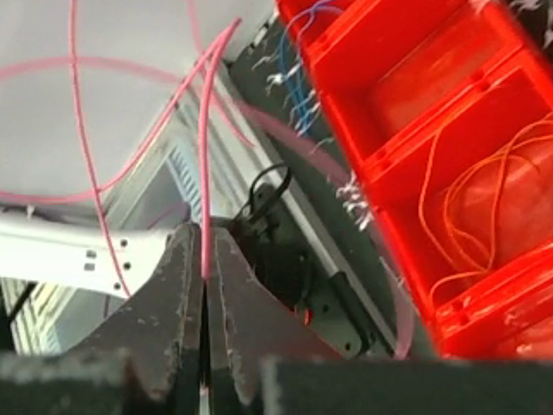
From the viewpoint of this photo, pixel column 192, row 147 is 79.5 cm away.
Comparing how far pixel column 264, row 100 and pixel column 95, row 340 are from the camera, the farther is pixel column 264, row 100.
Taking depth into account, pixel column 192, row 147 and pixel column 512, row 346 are 43.2 cm apart.
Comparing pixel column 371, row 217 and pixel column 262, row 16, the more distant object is pixel column 262, row 16.
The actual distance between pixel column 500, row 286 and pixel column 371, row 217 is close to 18.4 cm.
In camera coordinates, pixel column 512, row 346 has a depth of 49.9 cm.
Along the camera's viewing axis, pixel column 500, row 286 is 42.9 cm out.
